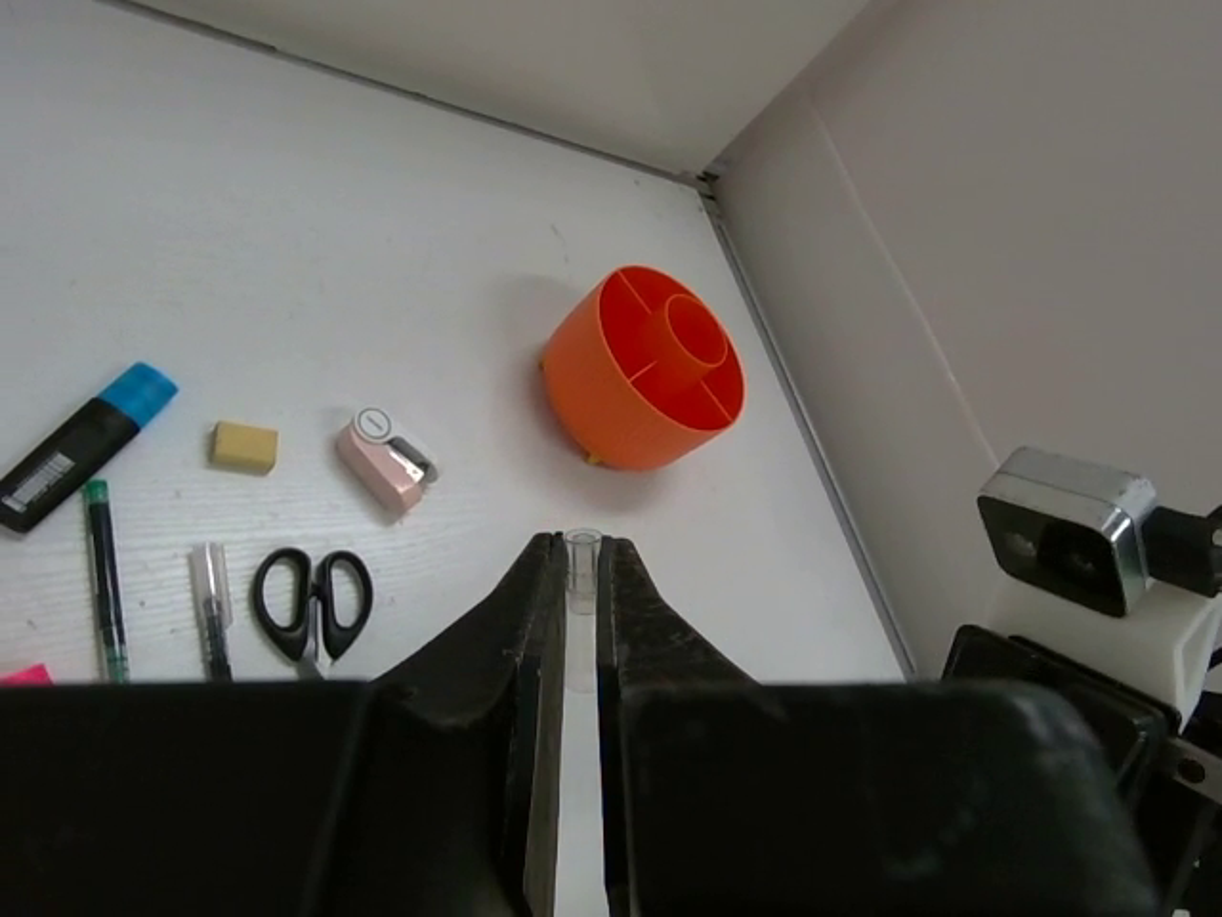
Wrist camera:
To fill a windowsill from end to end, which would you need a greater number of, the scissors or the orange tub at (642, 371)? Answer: The scissors
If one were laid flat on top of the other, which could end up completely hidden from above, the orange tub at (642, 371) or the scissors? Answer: The scissors
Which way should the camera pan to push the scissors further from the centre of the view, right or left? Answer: Right
